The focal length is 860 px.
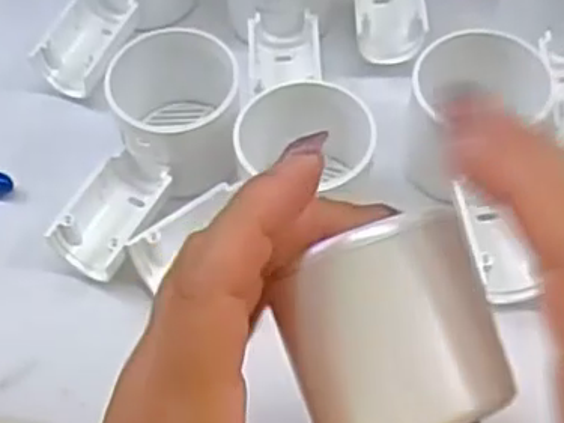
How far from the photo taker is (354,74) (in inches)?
18.03

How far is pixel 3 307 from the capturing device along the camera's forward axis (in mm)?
383

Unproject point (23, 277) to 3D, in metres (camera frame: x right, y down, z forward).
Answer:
(-0.120, 0.031, 0.392)

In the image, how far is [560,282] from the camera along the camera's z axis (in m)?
0.206

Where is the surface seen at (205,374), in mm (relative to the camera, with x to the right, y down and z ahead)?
(-19, 39, 203)

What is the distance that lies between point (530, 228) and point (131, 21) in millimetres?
300

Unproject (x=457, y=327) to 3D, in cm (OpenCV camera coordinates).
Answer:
(4.7, 3.1, 23.0)

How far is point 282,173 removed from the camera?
20.7cm

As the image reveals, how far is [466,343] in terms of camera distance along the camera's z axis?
23.0 centimetres

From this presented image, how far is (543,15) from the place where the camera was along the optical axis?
44.3 cm

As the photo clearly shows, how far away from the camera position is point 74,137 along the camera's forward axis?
1.442ft

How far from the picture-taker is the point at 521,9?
450 millimetres

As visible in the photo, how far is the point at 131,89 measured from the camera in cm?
40.7
